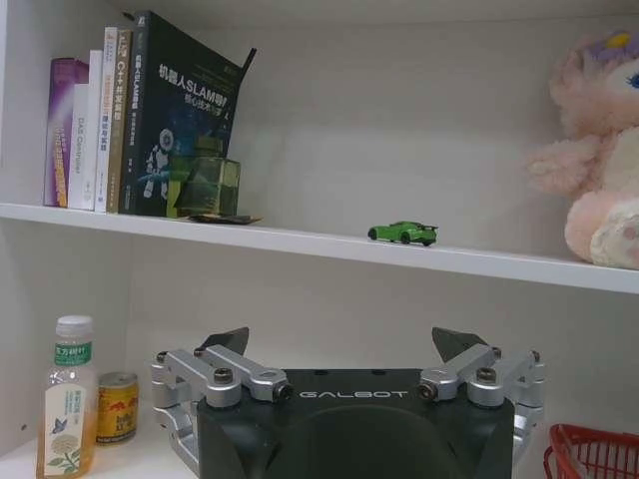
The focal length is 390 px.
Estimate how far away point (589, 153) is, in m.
0.423
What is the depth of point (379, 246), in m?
0.366
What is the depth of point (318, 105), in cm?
62.2
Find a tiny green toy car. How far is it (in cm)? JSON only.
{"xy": [401, 233], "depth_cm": 41.7}
